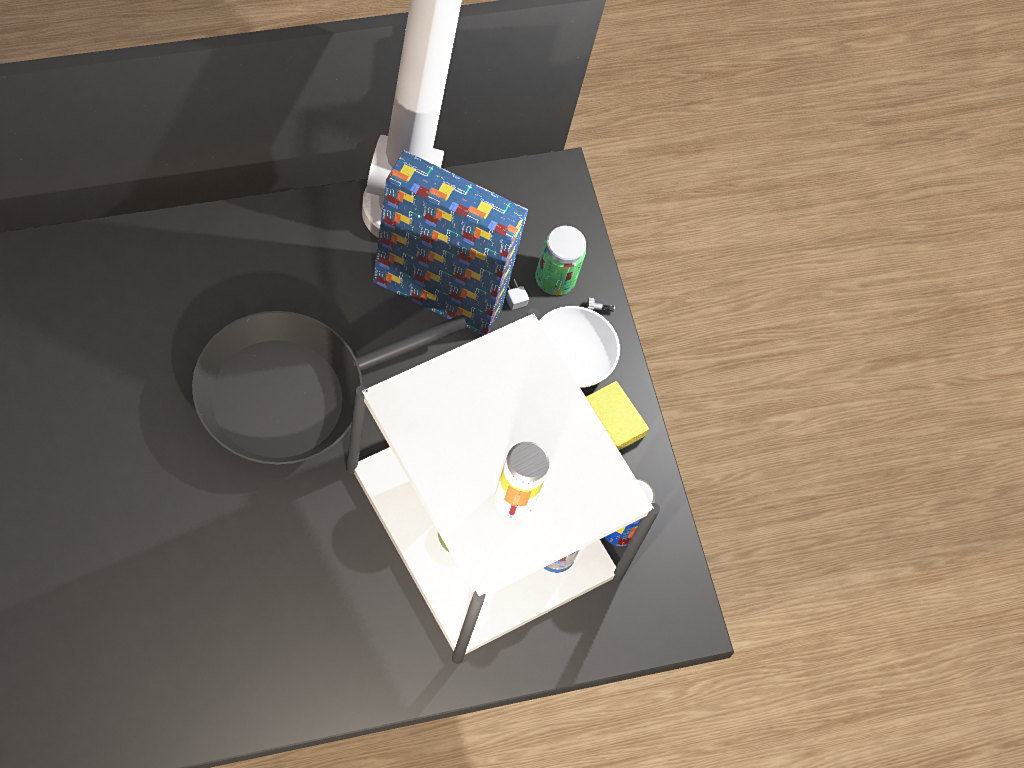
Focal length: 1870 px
Input: What depth does the camera see the pan at (x=287, y=383) at in feet? Reply in plain English.
Output: Measured from the camera, the pan at (x=287, y=383) is 8.8 feet away.
Input: What depth does the camera see the plug at (x=517, y=297) at in feet? Reply in plain English.
Output: Measured from the camera, the plug at (x=517, y=297) is 9.1 feet away.
Input: What depth does the camera see the can at (x=521, y=480) at in feet? Reply in plain English.
Output: Measured from the camera, the can at (x=521, y=480) is 7.4 feet away.
Input: What depth does the camera see the bowl at (x=583, y=343) at in feet? Reply in plain English.
Output: Measured from the camera, the bowl at (x=583, y=343) is 9.1 feet away.
Input: What depth does the camera see the spot at (x=645, y=529) at in feet? Reply in plain English.
Output: Measured from the camera, the spot at (x=645, y=529) is 8.0 feet away.
Input: What depth does the camera see the spot at (x=98, y=686) at in feet? Reply in plain English.
Output: Measured from the camera, the spot at (x=98, y=686) is 8.1 feet away.
Input: From this vantage point, how far off is the spot at (x=226, y=473) in feet? Reply in plain English.
Output: The camera is separated from the spot at (x=226, y=473) by 8.6 feet.
Input: In three-dimensional space, how far apart are the can at (x=521, y=480) and the plug at (x=517, y=297) in feet? Reply in plain English.
Output: As the crow flies, the can at (x=521, y=480) to the plug at (x=517, y=297) is 1.9 feet.
